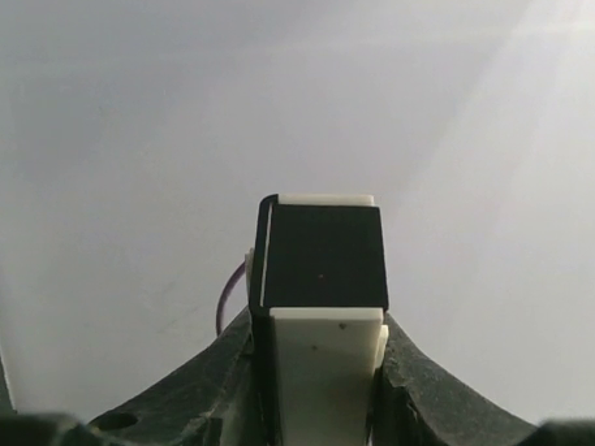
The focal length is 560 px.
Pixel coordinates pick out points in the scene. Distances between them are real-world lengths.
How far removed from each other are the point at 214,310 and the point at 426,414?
71.7 cm

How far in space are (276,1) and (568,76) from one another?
17.08 inches

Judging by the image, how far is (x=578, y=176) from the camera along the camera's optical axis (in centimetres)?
82.3

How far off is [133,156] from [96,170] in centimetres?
5.0

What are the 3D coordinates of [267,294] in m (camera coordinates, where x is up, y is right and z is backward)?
(-0.012, -0.005, -0.092)

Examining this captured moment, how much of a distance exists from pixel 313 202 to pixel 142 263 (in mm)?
687

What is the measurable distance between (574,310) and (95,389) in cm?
70.9

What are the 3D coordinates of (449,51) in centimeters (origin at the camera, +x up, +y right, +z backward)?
(24.1, 21.5, -79.1)

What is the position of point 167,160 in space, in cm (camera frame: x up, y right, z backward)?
(8.1, -17.0, -75.5)

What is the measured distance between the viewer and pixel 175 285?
30.14 inches

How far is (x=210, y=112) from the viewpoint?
75.9 centimetres

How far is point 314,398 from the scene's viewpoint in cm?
10.5

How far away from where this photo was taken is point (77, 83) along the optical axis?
0.736 m

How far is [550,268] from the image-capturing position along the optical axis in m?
0.828

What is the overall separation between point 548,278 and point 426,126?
0.298 meters

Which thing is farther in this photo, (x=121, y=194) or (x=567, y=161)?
(x=567, y=161)

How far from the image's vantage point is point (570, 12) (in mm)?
805

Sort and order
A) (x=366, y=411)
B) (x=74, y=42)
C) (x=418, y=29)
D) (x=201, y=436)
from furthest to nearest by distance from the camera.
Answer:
(x=418, y=29), (x=74, y=42), (x=366, y=411), (x=201, y=436)

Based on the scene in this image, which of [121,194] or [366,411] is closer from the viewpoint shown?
[366,411]

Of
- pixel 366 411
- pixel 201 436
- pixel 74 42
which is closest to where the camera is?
pixel 201 436

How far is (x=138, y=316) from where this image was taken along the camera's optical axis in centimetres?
76.2

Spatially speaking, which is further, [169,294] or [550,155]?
[550,155]

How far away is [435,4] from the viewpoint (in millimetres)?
785
